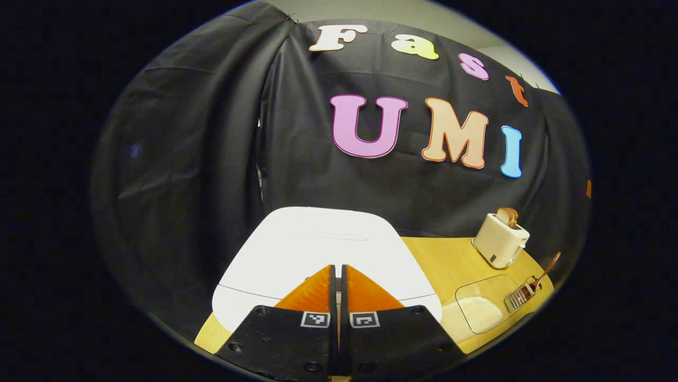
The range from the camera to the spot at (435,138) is 536 mm.
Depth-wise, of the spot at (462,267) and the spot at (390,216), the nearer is the spot at (462,267).
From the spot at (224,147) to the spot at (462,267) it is 911 mm.
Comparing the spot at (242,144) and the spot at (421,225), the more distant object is the spot at (421,225).
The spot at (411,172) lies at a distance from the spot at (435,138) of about 183 mm.
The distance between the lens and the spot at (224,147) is 474 mm.
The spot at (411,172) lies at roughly 604 mm from the camera.
